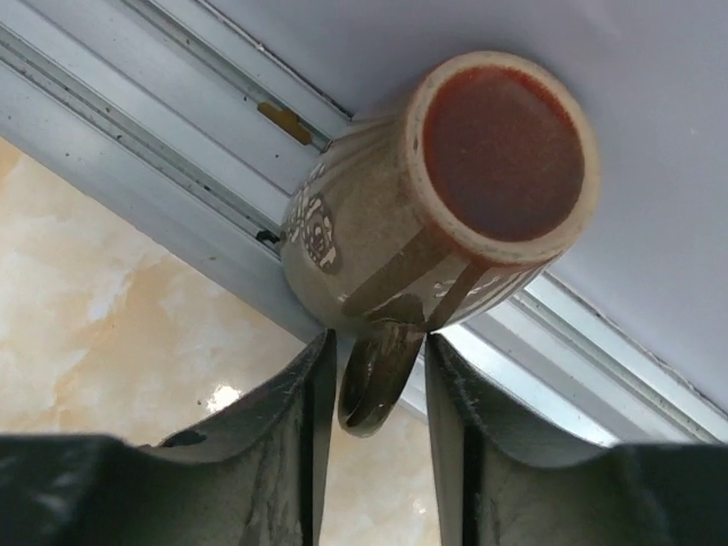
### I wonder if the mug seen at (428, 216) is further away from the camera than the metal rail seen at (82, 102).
no

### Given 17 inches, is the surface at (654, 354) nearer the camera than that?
yes

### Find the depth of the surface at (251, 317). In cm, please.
15.1 centimeters

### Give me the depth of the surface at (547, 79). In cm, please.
9.3 centimeters

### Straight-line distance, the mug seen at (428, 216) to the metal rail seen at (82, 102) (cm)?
13.0 centimeters

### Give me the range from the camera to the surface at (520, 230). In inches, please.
3.6 inches

